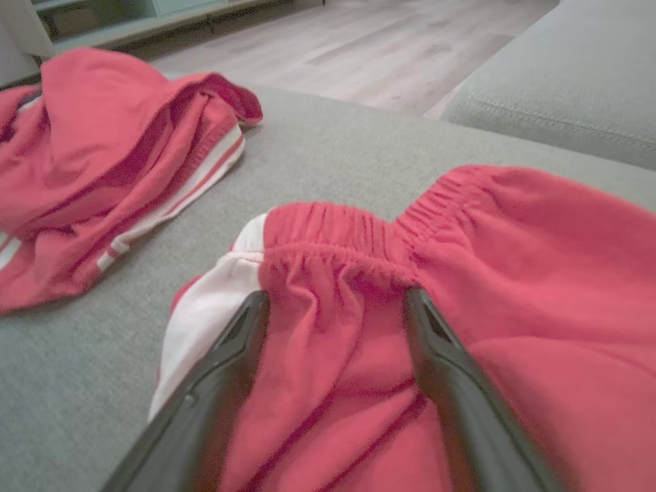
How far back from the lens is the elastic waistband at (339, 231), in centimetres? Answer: 10.6 cm
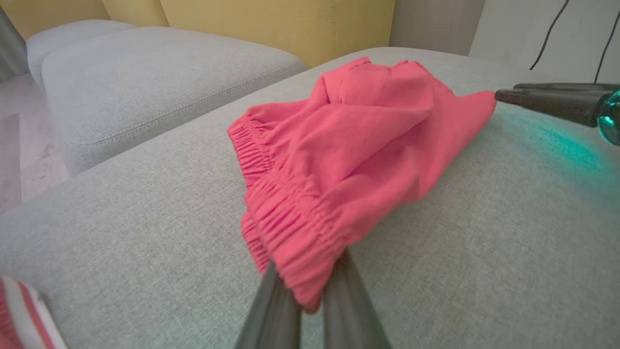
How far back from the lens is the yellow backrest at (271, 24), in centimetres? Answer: 68.7 cm
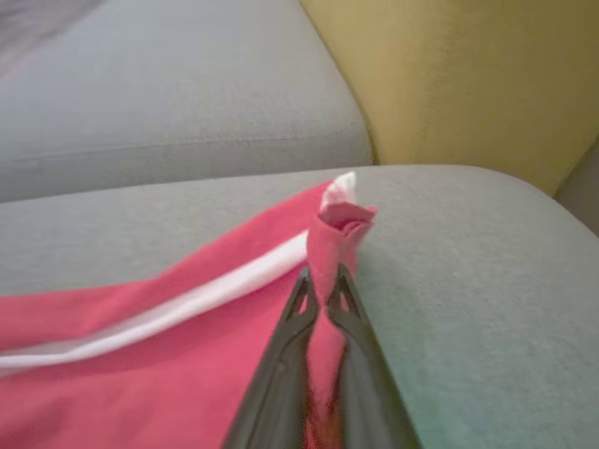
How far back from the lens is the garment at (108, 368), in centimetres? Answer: 15.2 cm
